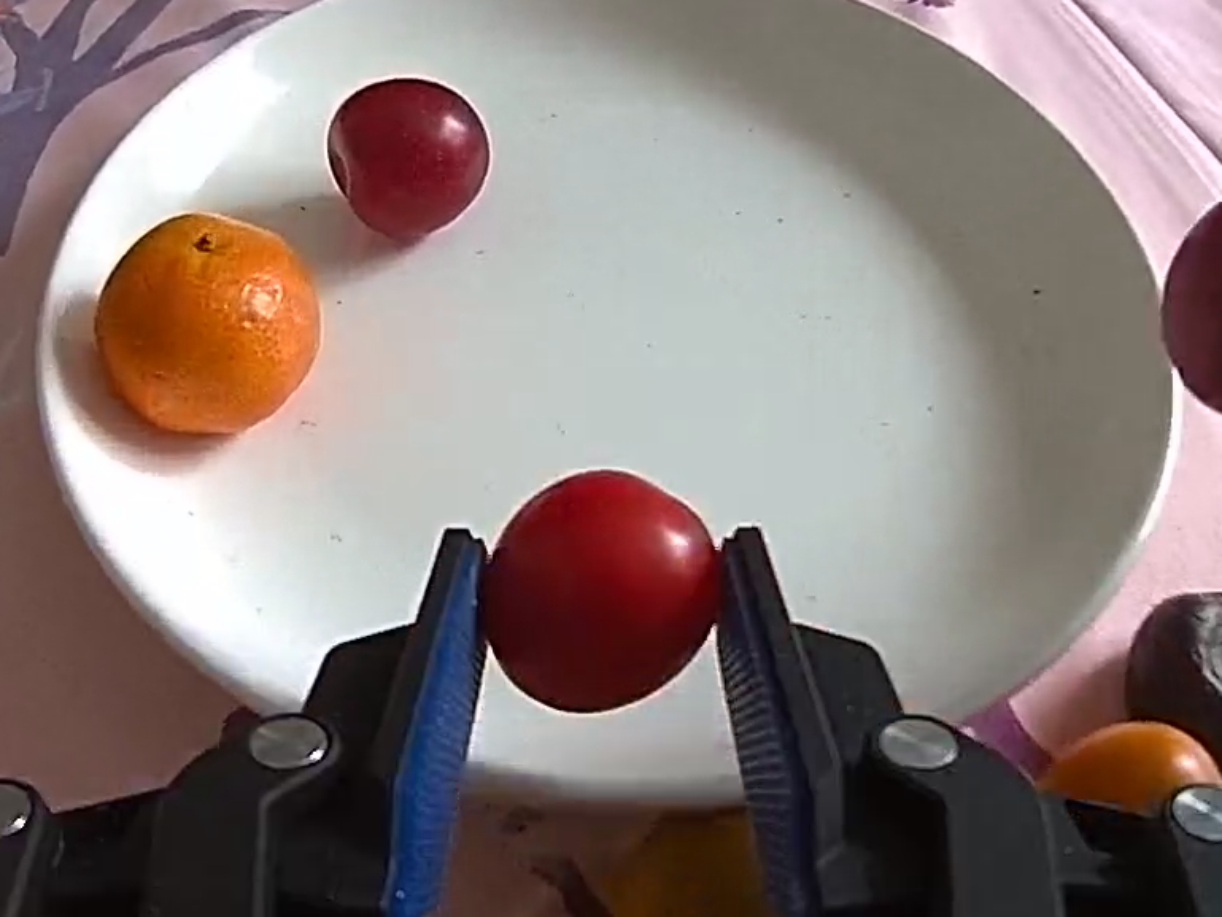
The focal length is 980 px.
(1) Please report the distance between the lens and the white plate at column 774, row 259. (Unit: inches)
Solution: 9.8
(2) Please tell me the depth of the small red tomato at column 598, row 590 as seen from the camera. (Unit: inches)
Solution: 4.4
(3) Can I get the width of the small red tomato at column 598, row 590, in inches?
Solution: 1.1
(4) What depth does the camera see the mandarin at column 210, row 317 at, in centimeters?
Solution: 17.6
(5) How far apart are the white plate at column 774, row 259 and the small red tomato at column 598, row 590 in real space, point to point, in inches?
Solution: 6.0
